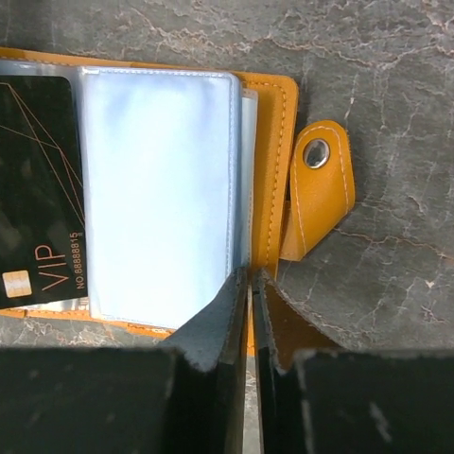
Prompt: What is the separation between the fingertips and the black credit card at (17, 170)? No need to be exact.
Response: 9 centimetres

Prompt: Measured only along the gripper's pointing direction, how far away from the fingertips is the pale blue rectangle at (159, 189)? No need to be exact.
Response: 2 centimetres

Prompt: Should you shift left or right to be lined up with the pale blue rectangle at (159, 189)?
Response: left

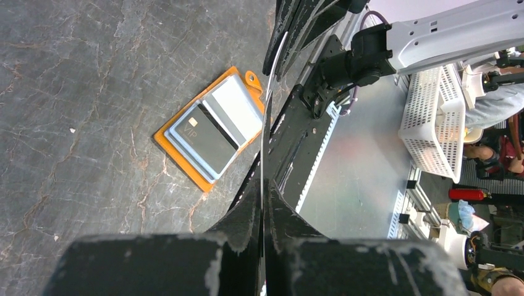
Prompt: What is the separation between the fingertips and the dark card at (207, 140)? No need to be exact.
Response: 22 centimetres

